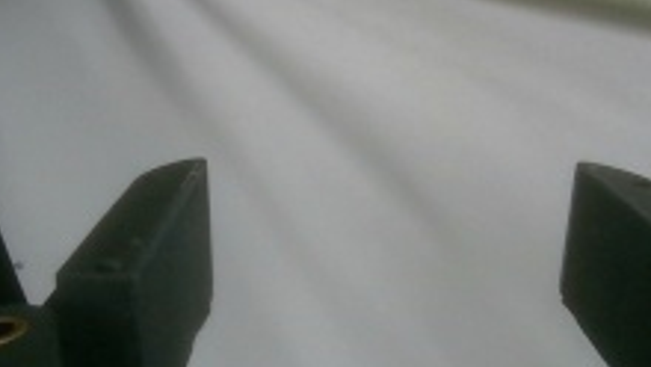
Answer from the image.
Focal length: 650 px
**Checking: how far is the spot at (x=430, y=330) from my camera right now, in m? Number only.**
0.224

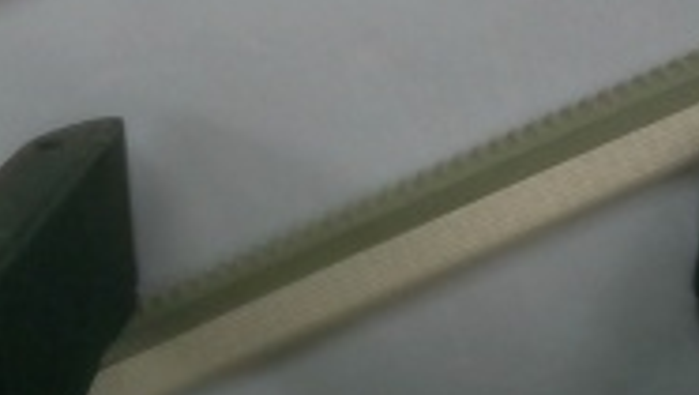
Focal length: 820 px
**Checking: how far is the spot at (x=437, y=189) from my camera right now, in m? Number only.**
0.105

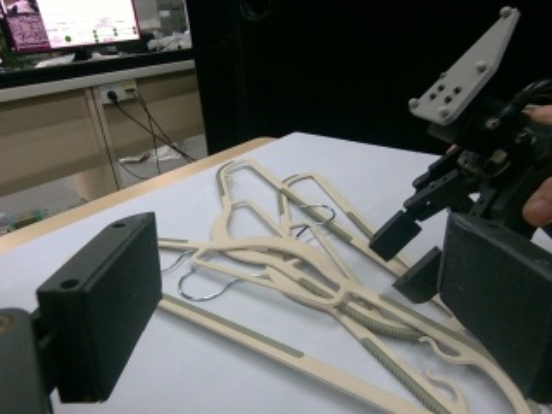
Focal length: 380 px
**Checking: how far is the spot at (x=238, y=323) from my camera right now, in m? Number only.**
0.296

